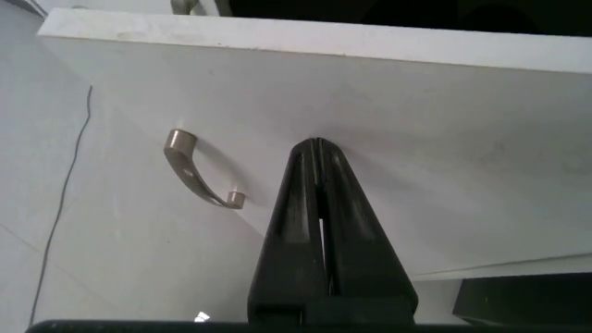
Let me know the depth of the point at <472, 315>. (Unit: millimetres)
688 millimeters

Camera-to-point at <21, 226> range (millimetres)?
1076 millimeters

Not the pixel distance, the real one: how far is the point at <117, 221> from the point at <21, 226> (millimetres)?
357 millimeters

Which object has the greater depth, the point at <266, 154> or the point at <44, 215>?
the point at <44, 215>

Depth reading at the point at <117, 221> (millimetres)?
1065 millimeters

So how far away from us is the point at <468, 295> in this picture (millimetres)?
752 millimeters

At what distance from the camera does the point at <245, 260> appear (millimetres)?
974 millimeters

